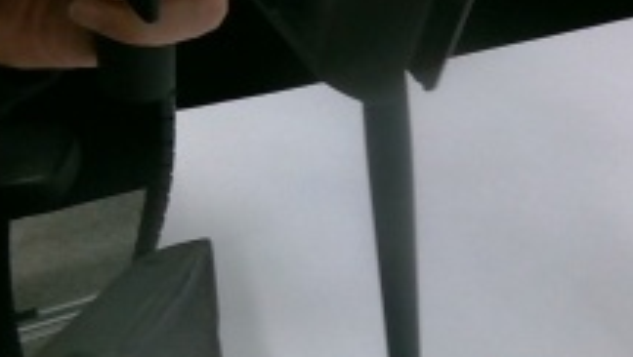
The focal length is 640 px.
Q: Can you estimate how far pixel (x=33, y=320) is from pixel (x=186, y=159)?
[A] 0.31 metres
[B] 0.16 metres
[C] 0.62 metres
[D] 1.21 metres
A: D
Q: i need the depth for pixel (x=10, y=36)
[A] 0.12 metres
[B] 0.22 metres
A: B
Q: quick q: pixel (x=33, y=320) farther from cam than pixel (x=370, y=98)?
[A] No
[B] Yes
A: B
Q: What distance is pixel (x=619, y=349) from the camera at?
[A] 0.42 metres
[B] 0.25 metres
A: B
Q: Farther one, pixel (x=186, y=159) or pixel (x=33, y=232)?
[A] pixel (x=186, y=159)
[B] pixel (x=33, y=232)
A: B
